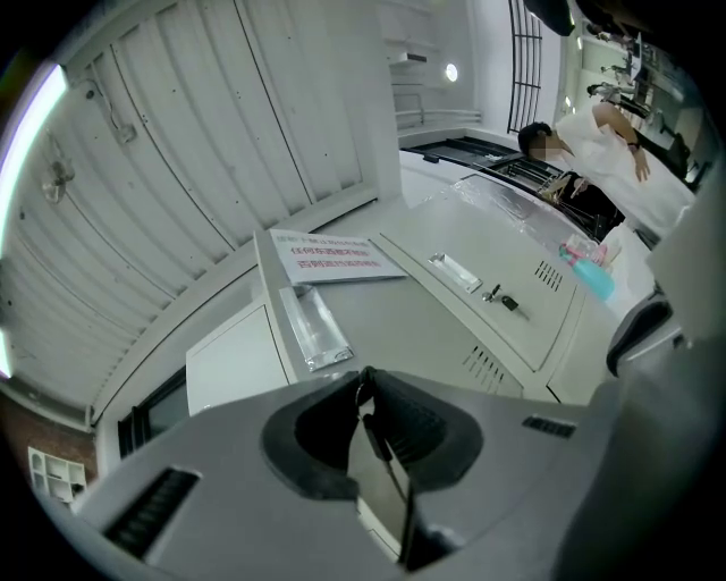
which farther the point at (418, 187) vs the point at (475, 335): the point at (418, 187)
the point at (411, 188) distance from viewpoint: 1463 mm
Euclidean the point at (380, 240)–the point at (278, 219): 1206 mm
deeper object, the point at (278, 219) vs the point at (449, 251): the point at (278, 219)
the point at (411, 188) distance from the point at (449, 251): 1435 mm
